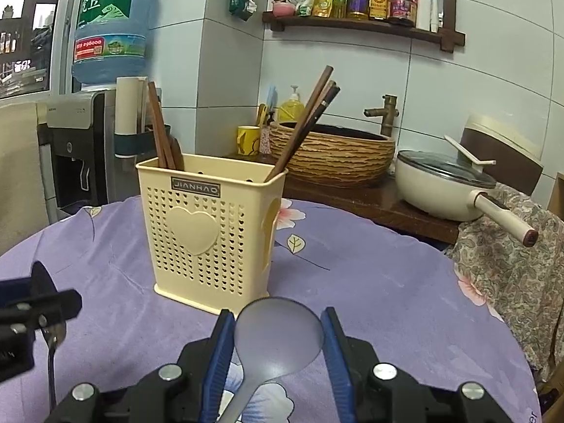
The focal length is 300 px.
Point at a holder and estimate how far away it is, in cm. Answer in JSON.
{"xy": [208, 228], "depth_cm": 27.1}
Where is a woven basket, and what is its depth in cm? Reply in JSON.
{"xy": [338, 153], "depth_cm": 71.9}
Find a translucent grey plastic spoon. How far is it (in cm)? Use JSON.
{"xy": [277, 334], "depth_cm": 12.3}
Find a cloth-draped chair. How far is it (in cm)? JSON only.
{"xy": [519, 261], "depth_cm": 55.9}
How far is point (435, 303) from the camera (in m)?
0.339
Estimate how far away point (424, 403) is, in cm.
5.8
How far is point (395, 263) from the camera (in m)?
0.435
